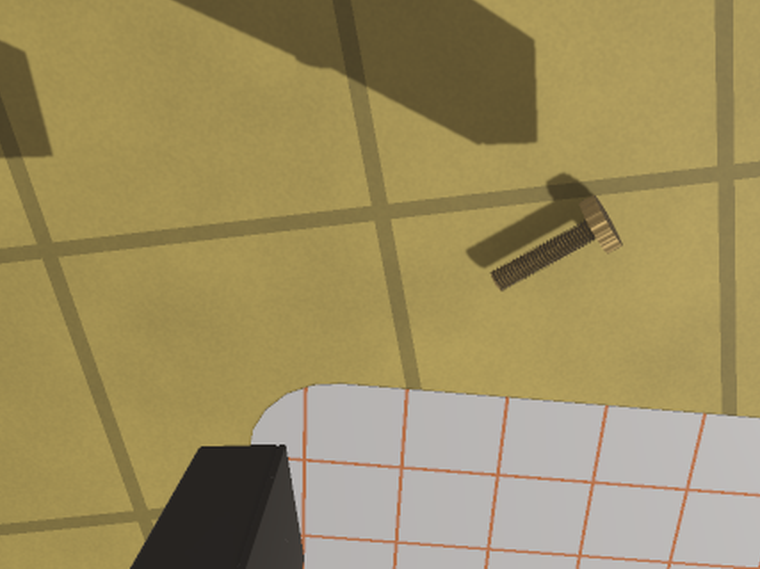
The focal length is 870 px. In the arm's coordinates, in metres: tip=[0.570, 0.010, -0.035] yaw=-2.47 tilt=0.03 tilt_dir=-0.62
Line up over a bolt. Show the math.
Bolt: pixel (563, 246)
Going straight down, the gripper lands at: (556, 252)
Error right in the image ≈ 0.000 m
Error up in the image ≈ 0.004 m
Image right, in the arm's axes = (cos(yaw), sin(yaw)) = (cos(-2.47), sin(-2.47)) = (-0.783, -0.622)
Image up, in the arm's axes = (-sin(yaw), cos(yaw)) = (0.622, -0.783)
Move = error right × image right + error up × image up = 0.000 × (-0.783, -0.622) + 0.004 × (0.622, -0.783) = (0.002, -0.003) m
Goal = tip + move = (0.570, 0.010) + (0.002, -0.003) = (0.572, 0.007) m
Distance to move = √(0.002² + (-0.003)²) = 0.004 m
Already lined up (within 0.02 m)? 0.004 < 0.02, so yes
